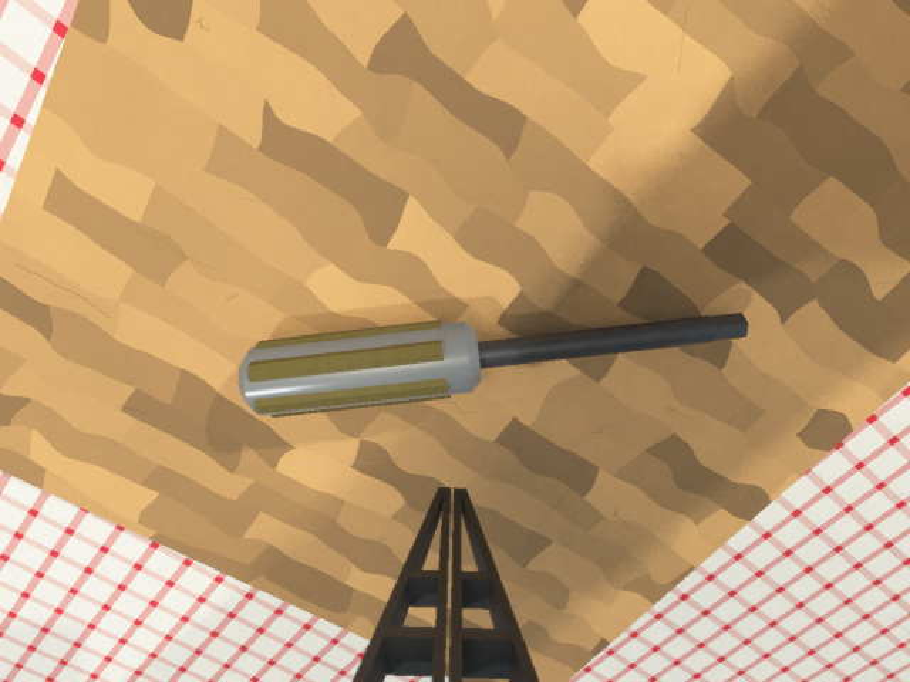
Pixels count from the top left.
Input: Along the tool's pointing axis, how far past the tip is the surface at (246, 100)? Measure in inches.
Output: The forward offset of the surface at (246, 100) from the gripper's fingertips along the gripper's axis is 1.7 inches.
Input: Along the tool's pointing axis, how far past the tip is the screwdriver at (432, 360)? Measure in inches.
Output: The forward offset of the screwdriver at (432, 360) from the gripper's fingertips along the gripper's axis is 1.0 inches.
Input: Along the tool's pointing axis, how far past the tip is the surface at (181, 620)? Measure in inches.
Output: The forward offset of the surface at (181, 620) from the gripper's fingertips along the gripper's axis is 2.0 inches.
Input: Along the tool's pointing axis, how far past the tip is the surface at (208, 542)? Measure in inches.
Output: The forward offset of the surface at (208, 542) from the gripper's fingertips along the gripper's axis is 1.8 inches.
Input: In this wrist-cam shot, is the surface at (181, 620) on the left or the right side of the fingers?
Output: In the photo, the surface at (181, 620) is found to the left of the gripper.
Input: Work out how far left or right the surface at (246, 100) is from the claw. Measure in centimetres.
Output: The left-right offset of the surface at (246, 100) with respect to the end effector is 5.7 centimetres left.
